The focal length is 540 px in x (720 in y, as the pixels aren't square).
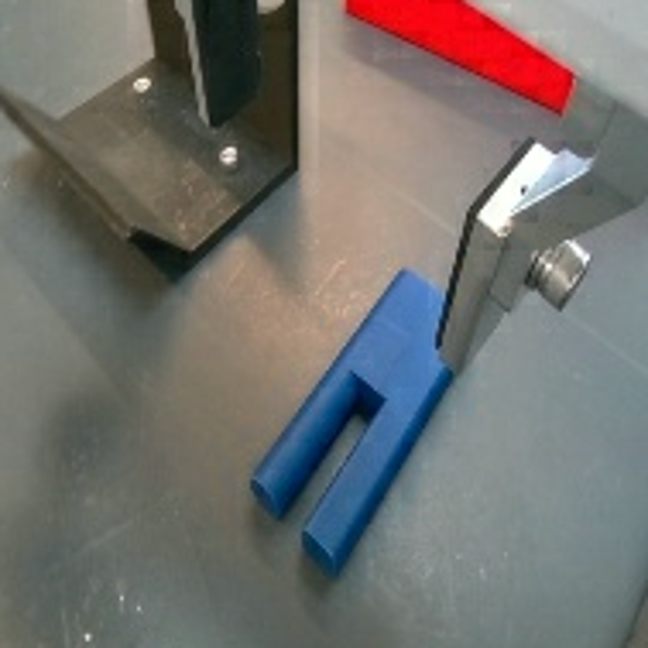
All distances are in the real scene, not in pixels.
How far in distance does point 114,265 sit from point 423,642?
0.18 m

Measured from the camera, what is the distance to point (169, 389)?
0.22m

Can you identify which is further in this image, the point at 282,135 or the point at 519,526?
the point at 282,135

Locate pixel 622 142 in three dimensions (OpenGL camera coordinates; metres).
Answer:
(0.045, 0.020, -0.080)

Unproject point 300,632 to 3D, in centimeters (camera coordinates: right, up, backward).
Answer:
(-0.8, -7.7, -17.9)

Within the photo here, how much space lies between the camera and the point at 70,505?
19.7 centimetres

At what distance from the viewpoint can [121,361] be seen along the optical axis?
22.8cm

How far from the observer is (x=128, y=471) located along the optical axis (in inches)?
8.04

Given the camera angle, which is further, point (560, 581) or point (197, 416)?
point (197, 416)

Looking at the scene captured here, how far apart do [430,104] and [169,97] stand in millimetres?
157

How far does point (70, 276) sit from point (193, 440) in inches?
3.75

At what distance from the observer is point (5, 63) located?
0.34m

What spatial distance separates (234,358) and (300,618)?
0.09 metres

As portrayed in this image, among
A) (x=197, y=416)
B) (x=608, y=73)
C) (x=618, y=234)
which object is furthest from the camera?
(x=618, y=234)

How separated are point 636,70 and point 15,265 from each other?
0.27m

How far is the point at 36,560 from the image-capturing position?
0.613 ft

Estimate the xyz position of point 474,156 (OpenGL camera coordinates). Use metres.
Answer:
(0.085, 0.072, -0.303)

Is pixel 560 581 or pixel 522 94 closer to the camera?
pixel 560 581

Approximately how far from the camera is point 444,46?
34.8 cm

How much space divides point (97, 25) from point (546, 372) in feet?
1.09

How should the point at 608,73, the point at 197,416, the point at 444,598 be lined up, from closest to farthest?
the point at 608,73 < the point at 444,598 < the point at 197,416

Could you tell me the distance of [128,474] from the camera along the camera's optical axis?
0.667 feet

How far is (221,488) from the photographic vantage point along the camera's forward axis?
20.2 centimetres
